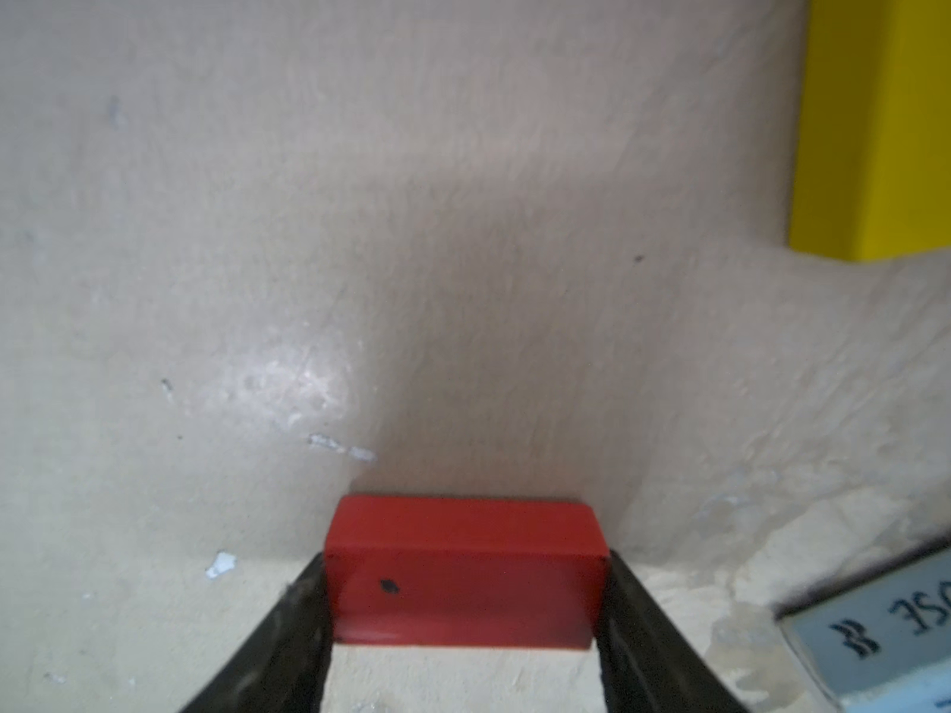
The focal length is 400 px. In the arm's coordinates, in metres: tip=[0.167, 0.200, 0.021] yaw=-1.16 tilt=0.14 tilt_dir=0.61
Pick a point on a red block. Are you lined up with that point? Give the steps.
Red block: pixel (466, 577)
Spot straight below the gripper: (460, 581)
Gap right in the picture ≈ 0.001 m
Gap up in the picture ≈ 0.008 m
Picture right, in the arm's axes = (cos(yaw), sin(yaw)) = (cos(-1.16), sin(-1.16)) = (0.399, -0.917)
Picture up, in the arm's axes = (-sin(yaw), cos(yaw)) = (0.917, 0.399)
Move = gap right · picture right + gap up · picture up = 0.001 · (0.399, -0.917) + 0.008 · (0.917, 0.399) = (0.008, 0.002) m
Target = tip + move = (0.167, 0.200) + (0.008, 0.002) = (0.175, 0.202) m
Length of the move = √(0.008² + 0.002²) = 0.008 m
Lined up (within 0.02 m)? 0.008 < 0.02, so yes
